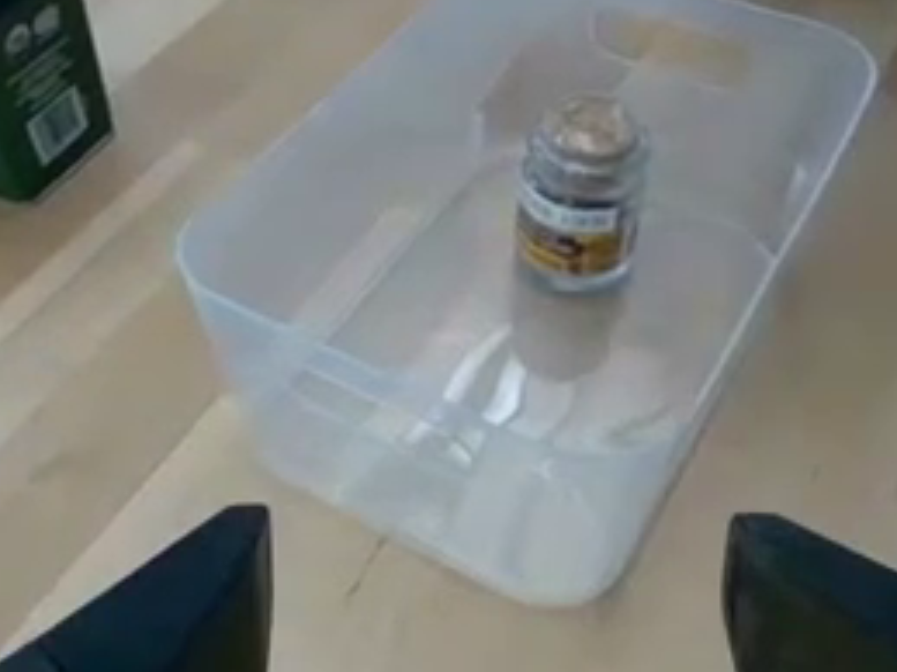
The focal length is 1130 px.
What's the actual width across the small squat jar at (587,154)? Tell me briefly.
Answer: The width of the small squat jar at (587,154) is 3.8cm.
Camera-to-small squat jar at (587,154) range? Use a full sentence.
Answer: The distance from the camera to the small squat jar at (587,154) is 35.0cm.
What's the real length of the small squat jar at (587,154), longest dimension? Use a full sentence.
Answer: The longest visible dimension of the small squat jar at (587,154) is 6.5cm.
